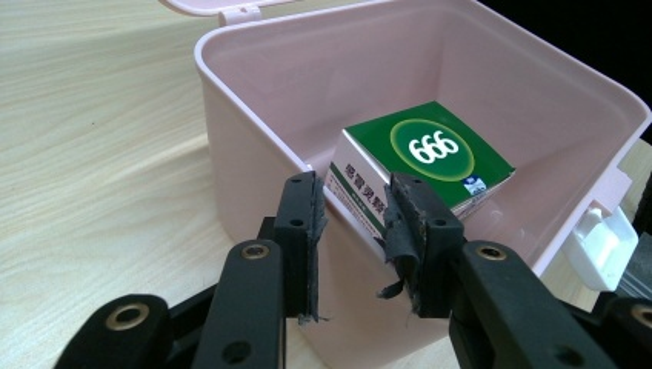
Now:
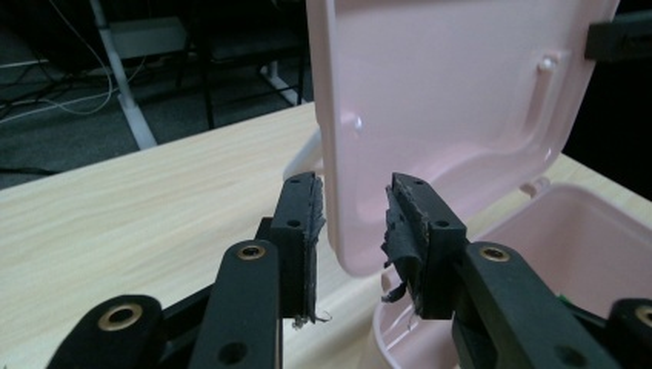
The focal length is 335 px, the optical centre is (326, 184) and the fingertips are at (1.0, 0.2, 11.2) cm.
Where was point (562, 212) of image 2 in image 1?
[427, 21]
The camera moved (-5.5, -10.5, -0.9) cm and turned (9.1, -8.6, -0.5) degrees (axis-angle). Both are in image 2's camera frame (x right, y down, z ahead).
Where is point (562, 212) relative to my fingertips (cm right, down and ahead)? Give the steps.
Same point in image 1: (427, 21)
Lens distortion: small
With the camera's turn undone = (427, 21) rotated by (-9.1, 8.6, 0.5) degrees = (478, 77)
Parallax in y = 77 − 212 = -135 px
Pixels from centre = 77 − 184 = -107 px
Depth = (focal length × move down − pixels from centre × move ahead) ÷ parallax = (335 × (-10.5) − (-107) × (-0.9)) ÷ (-135) = (-3517.5 − 96.3) ÷ (-135) = -3613.8 ÷ (-135) = 26.8 cm
Right of the camera ≈ 19.1 cm
Down from the camera ≈ 2.3 cm
Offset = (right, down, depth) − fingertips = (19.1, 2.3, 26.8) − (1.0, 0.2, 11.2) = (18.1, 2.1, 15.6) cm
Would closing now pinch that exact spot? no
